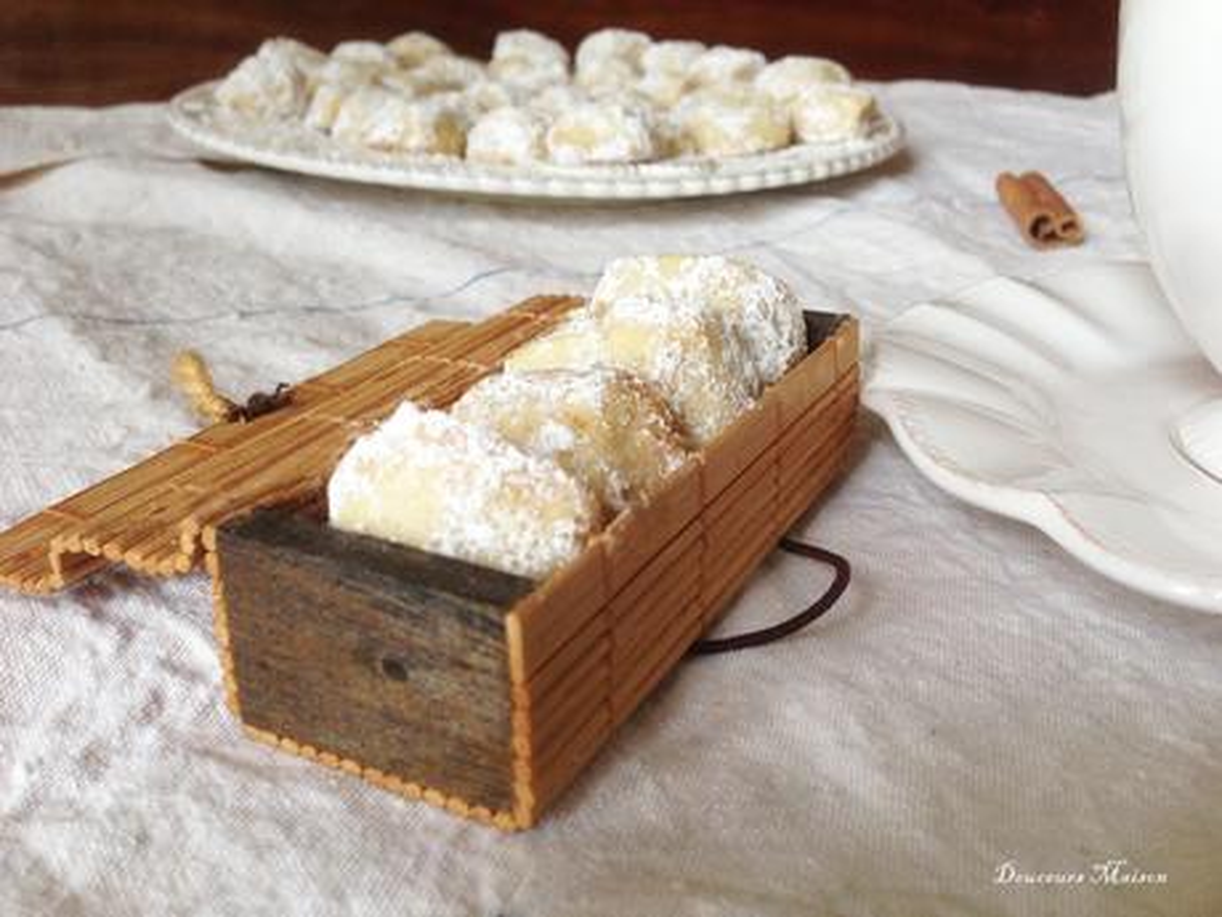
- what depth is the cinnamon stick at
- 650 millimeters.
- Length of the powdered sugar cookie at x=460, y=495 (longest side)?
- 48 millimeters.
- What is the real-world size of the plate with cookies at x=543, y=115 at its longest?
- 248 millimeters.
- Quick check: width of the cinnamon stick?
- 18 millimeters.
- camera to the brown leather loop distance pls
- 408 millimeters.
